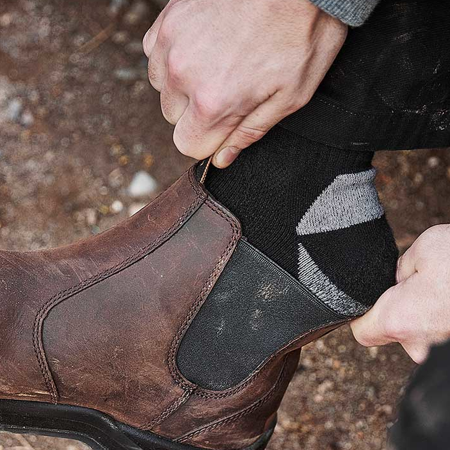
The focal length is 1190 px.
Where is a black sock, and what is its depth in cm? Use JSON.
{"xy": [312, 215], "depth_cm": 65.9}
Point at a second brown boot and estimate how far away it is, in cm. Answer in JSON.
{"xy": [61, 336], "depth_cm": 68.8}
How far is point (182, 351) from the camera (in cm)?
68.9
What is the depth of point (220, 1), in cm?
59.4
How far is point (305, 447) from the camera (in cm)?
83.4
